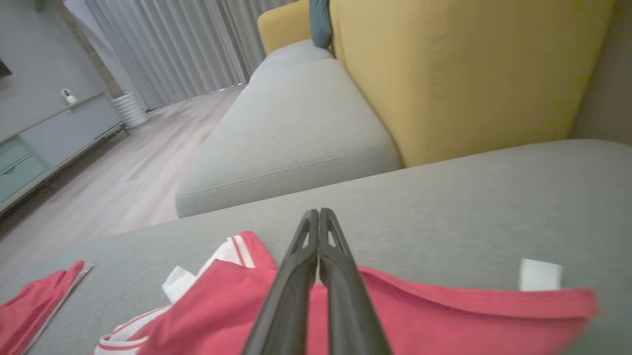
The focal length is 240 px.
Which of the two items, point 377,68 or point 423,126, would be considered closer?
point 423,126

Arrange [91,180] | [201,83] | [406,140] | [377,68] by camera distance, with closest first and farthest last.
[406,140], [377,68], [91,180], [201,83]

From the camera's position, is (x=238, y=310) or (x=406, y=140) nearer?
(x=238, y=310)

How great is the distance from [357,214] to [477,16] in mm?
322

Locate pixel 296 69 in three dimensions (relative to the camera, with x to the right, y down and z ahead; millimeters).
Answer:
(-100, -646, 1229)

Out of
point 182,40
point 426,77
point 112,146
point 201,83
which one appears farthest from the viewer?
point 201,83

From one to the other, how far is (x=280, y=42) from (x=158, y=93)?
2.163m

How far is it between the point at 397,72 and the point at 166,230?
20.30 inches

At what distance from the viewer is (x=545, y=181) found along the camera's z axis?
28.3 centimetres

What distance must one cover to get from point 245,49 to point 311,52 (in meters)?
2.056

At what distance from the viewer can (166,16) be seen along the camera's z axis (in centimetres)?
289.4

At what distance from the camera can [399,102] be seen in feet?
1.626

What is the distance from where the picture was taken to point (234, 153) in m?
0.607

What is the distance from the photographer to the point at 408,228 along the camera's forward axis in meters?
0.269

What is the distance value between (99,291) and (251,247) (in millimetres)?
230

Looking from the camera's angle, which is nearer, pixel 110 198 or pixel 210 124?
pixel 110 198

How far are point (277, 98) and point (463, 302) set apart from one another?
0.850 meters

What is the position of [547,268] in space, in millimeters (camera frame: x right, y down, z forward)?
(198, 62, 200)

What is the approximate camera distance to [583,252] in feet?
0.663

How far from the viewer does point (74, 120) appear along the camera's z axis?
2.057 meters

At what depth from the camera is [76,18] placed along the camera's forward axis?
2.543 m

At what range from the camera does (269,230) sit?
324mm

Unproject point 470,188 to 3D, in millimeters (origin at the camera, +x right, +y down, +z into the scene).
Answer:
(194, -11, 302)
